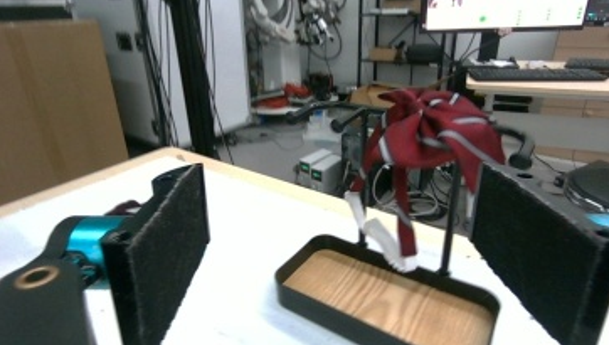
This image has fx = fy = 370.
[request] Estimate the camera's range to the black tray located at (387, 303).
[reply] The depth of the black tray located at (387, 303) is 35.8 cm.
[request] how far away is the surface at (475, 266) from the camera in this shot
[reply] The surface at (475, 266) has a depth from the camera of 41.5 cm.
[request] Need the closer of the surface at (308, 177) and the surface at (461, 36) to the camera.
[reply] The nearer to the camera, of the surface at (308, 177) and the surface at (461, 36), is the surface at (308, 177).
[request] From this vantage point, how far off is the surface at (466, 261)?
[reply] The camera is separated from the surface at (466, 261) by 42.3 cm.
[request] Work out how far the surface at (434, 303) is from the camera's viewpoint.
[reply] The camera is separated from the surface at (434, 303) by 35.6 cm.
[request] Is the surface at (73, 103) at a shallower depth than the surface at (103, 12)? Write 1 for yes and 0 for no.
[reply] 1
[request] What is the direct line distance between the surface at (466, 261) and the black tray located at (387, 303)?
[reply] Between the surface at (466, 261) and the black tray located at (387, 303), the distance is 12.7 cm.
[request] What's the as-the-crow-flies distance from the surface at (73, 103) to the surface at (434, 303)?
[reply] The actual distance between the surface at (73, 103) and the surface at (434, 303) is close to 196.1 cm.
